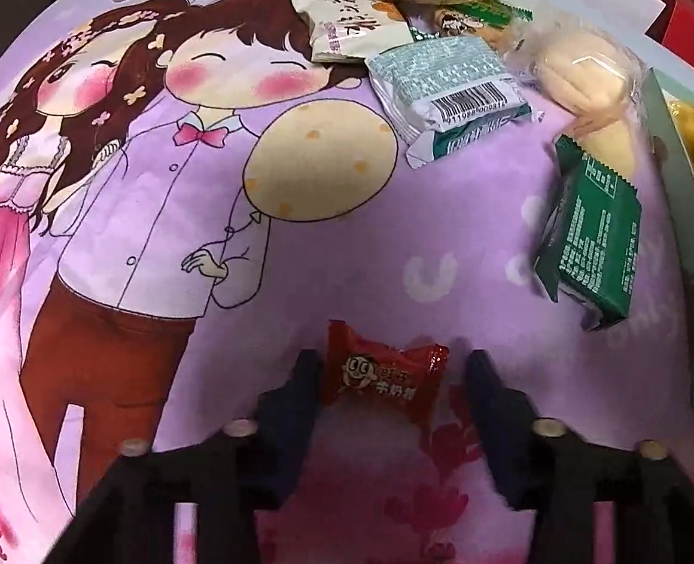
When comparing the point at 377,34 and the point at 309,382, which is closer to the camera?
the point at 309,382

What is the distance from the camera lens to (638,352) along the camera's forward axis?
5.09 inches

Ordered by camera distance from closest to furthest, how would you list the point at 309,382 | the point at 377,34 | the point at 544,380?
the point at 309,382 < the point at 544,380 < the point at 377,34

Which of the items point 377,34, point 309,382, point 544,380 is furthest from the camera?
point 377,34

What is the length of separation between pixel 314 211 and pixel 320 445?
0.284 ft

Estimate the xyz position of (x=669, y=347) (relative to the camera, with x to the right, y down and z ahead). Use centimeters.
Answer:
(16.0, 3.6, 13.0)

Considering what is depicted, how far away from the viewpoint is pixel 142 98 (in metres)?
0.153

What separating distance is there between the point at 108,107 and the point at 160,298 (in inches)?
4.60

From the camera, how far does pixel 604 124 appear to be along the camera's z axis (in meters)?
0.130

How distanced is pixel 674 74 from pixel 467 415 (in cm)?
38.8

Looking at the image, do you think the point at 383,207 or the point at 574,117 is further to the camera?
the point at 574,117

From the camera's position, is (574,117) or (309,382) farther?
(574,117)

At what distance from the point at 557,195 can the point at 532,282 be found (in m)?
0.048

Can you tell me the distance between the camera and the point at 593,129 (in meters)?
0.134

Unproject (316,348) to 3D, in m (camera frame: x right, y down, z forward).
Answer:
(-0.011, 0.023, 0.127)

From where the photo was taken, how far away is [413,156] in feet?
0.485

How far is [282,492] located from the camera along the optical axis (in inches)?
2.82

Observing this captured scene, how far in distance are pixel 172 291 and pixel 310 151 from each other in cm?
8.0

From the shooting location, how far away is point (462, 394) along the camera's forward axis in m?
0.124

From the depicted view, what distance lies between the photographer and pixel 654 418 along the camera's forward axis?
0.119 meters

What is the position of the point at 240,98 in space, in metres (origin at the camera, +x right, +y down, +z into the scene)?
(-0.052, -0.085, 0.153)

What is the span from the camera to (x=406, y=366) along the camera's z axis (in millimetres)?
113

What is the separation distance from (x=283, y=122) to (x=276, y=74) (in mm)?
34
